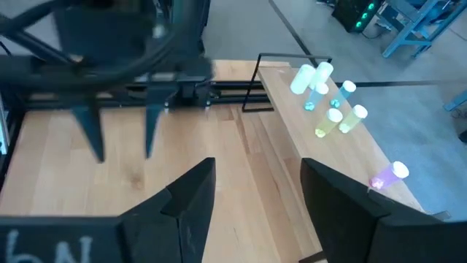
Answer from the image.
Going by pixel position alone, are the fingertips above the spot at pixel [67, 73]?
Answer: No.
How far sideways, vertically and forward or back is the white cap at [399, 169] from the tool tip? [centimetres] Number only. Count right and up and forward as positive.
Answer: [+26.3, -13.8, +23.6]
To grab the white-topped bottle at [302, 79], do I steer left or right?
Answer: right
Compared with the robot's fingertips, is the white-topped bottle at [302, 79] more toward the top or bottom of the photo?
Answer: Top.
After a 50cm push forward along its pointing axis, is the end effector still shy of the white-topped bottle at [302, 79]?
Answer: No.
